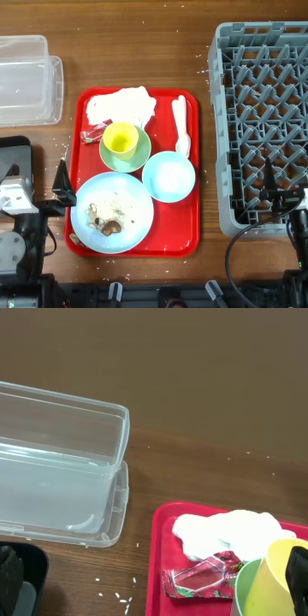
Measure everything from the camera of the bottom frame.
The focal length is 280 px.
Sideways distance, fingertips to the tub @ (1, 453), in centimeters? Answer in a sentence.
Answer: Laterally, the tub @ (1, 453) lies away from the gripper tips by 14 centimeters to the left.
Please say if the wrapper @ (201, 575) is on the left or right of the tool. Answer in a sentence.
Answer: To bring the tool in line with the wrapper @ (201, 575), nudge it right.
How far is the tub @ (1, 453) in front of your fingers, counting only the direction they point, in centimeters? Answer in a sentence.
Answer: Along where the gripper points, the separation between its tips and the tub @ (1, 453) is 15 centimeters.
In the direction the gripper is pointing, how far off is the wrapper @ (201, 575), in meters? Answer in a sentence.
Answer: To be level with the wrapper @ (201, 575), the gripper must still advance 0.14 meters.
